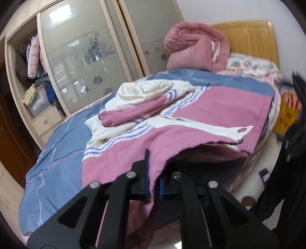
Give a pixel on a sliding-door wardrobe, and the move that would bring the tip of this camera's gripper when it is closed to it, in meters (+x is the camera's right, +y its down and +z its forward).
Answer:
(91, 51), offset (-0.621, -0.744, 0.782)

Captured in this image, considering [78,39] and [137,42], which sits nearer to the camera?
[78,39]

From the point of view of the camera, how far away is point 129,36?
103.8cm

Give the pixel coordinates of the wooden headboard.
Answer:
(248, 38)

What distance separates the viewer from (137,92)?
0.456 m

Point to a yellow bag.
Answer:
(287,114)

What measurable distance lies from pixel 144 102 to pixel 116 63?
0.927 meters

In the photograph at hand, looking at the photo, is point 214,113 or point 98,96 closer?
point 214,113

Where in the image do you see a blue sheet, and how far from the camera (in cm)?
(57,159), 34.2 cm

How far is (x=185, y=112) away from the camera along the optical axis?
32.8 centimetres

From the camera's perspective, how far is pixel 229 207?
4.4 centimetres

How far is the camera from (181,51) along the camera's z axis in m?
0.917

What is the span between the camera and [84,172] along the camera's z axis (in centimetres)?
22.2

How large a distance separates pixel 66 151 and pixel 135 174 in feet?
1.497

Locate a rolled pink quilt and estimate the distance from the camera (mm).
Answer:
(194, 47), 797 mm

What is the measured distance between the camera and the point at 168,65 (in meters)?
1.160

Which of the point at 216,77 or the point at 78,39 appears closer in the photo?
the point at 216,77

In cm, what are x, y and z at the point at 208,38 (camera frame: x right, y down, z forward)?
(50.7, -77.0, 79.6)

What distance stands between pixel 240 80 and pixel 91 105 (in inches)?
45.76

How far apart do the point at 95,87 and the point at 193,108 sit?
1082 millimetres

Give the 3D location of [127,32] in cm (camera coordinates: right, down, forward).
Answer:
(-28.5, -100.4, 101.4)

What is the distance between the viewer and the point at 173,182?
7.3 cm
